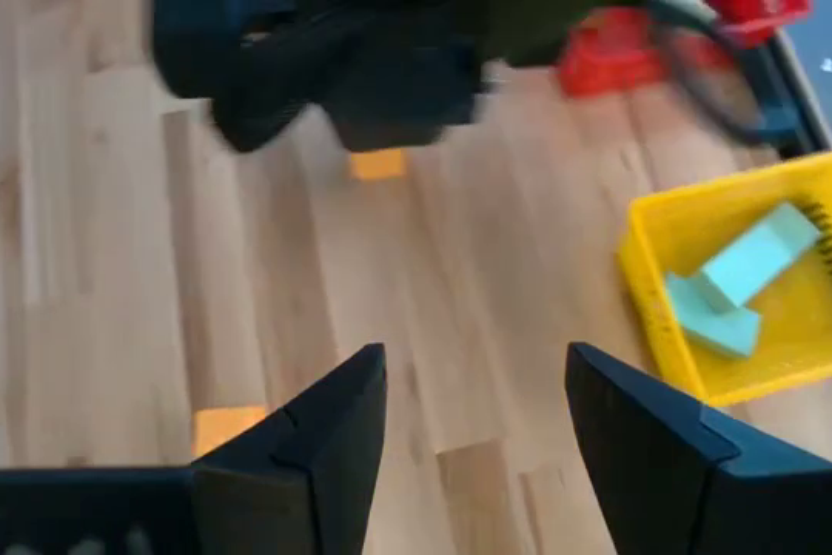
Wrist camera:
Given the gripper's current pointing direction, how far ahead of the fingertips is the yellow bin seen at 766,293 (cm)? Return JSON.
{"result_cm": 19.5}
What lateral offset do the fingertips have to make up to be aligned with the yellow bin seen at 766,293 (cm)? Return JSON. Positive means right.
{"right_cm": 19.9}
